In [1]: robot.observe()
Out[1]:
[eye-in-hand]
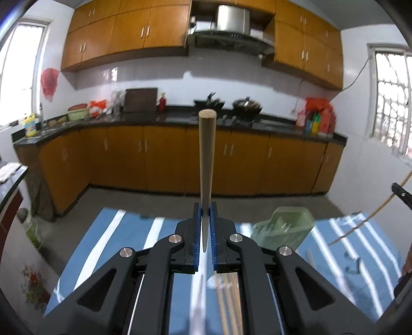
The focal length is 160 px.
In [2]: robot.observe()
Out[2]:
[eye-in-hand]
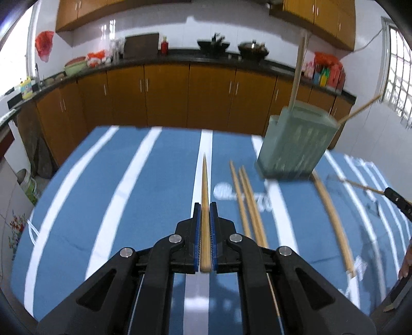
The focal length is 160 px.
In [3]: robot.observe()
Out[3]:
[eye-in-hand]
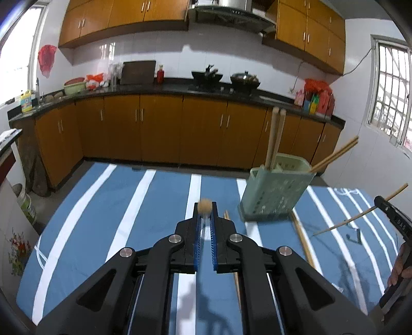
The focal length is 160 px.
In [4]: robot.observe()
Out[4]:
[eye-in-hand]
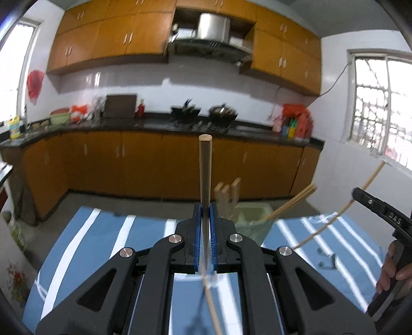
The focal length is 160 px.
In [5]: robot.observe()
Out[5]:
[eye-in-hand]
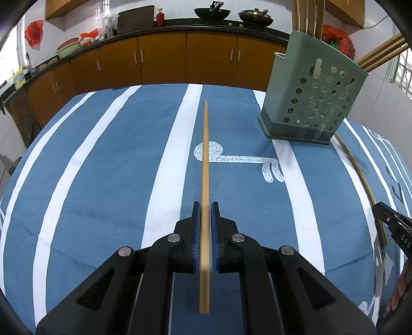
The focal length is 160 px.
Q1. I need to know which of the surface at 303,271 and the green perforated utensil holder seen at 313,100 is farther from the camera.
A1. The green perforated utensil holder seen at 313,100 is further away.

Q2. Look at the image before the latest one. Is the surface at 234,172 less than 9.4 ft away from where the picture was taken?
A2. Yes.

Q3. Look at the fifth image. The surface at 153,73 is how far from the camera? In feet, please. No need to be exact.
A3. Depth: 4 ft.

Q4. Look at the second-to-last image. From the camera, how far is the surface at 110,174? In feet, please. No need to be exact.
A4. It's 4 ft away.

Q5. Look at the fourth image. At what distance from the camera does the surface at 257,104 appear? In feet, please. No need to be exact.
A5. Looks like 6 ft.

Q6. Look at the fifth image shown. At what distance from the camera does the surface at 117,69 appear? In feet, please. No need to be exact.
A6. Somewhere near 3 ft.

